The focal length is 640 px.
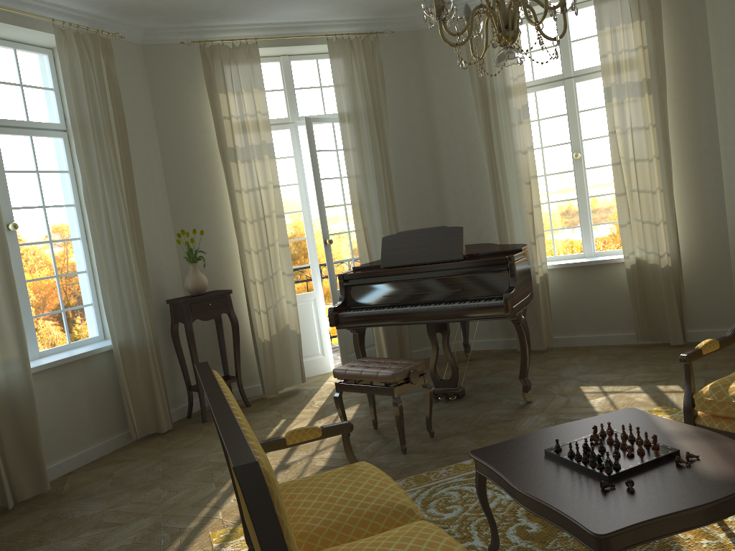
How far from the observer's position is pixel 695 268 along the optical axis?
591cm

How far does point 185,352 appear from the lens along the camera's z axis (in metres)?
6.07

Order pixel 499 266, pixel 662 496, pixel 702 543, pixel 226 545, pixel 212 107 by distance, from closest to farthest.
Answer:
pixel 662 496
pixel 702 543
pixel 226 545
pixel 499 266
pixel 212 107

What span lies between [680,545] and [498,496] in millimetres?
939

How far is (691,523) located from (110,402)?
4.51 meters

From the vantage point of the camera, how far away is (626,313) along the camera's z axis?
6236mm

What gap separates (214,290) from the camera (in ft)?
20.4

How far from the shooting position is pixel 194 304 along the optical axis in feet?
18.5

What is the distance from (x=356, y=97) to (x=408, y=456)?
3.72 meters

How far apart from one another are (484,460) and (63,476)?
3543 millimetres

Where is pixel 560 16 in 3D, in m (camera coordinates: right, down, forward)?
(1.94, -2.60, 6.39)

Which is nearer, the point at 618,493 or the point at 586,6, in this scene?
the point at 618,493

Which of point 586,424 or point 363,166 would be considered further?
point 363,166

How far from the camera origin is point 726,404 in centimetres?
288

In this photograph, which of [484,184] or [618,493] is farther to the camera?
[484,184]

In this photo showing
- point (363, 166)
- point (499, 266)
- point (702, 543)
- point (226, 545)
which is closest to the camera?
point (702, 543)

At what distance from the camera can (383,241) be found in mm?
5303

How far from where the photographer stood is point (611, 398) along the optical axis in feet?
15.5

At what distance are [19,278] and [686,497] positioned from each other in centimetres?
478

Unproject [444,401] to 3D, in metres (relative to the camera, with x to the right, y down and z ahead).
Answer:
(0.64, 1.04, 5.26)

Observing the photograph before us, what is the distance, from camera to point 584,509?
7.03ft

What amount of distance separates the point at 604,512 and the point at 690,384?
1.27m

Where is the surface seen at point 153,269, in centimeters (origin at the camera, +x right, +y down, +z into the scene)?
(-196, -6, 581)
